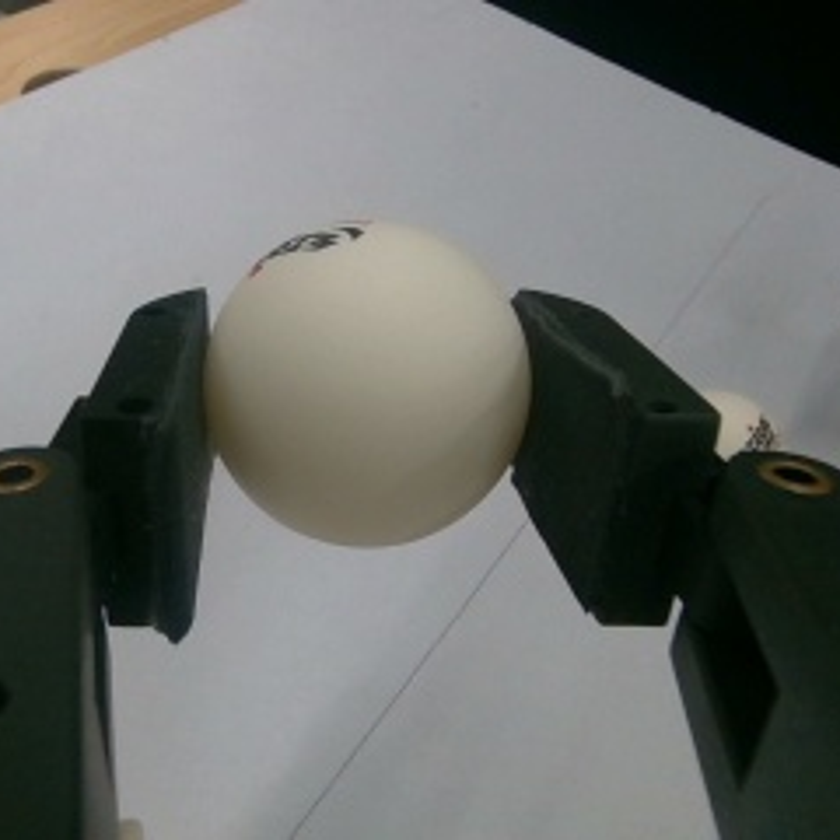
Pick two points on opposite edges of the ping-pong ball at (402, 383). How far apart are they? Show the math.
Actual span: about 4.3 cm
Edges: (208, 383), (526, 383)
Span in the image = 526 - 208 = 318 px
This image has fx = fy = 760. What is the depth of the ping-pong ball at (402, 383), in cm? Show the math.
Distance from the camera = focal length * actual span / span in the image = 760 * 4.3 / 318 = 10.3 cm
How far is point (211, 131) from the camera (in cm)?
36.3
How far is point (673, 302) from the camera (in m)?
0.332
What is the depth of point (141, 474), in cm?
8.0
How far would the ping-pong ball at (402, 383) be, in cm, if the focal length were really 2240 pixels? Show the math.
Distance from the camera = focal length * actual span / span in the image = 2240 * 4.3 / 318 = 30.3 cm
